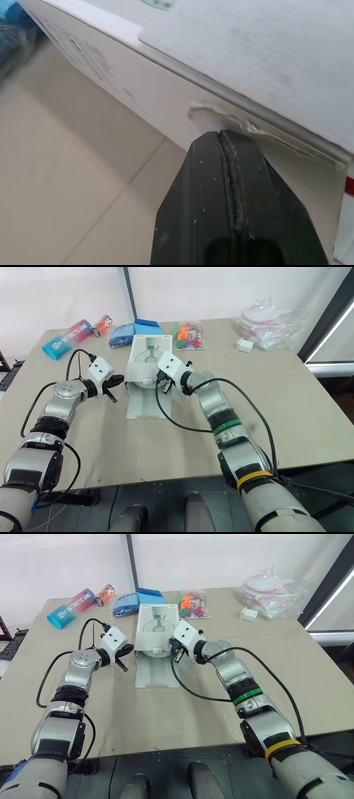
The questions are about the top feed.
the surface at (35, 203) rearward offset from the surface at (335, 115) ... 13 cm
farther target (the surface at (139, 122), the surface at (223, 137)) ... The surface at (139, 122)
Euclidean distance the surface at (115, 159) to the surface at (298, 225) ... 15 cm
lens-to-surface at (115, 159) distance ... 20 cm
the surface at (139, 122) distance from the surface at (335, 115) ... 15 cm
sensor-to-surface at (296, 207) distance ... 7 cm
real distance the surface at (35, 203) to the surface at (223, 137) ... 15 cm
distance camera to the surface at (298, 225) ... 6 cm
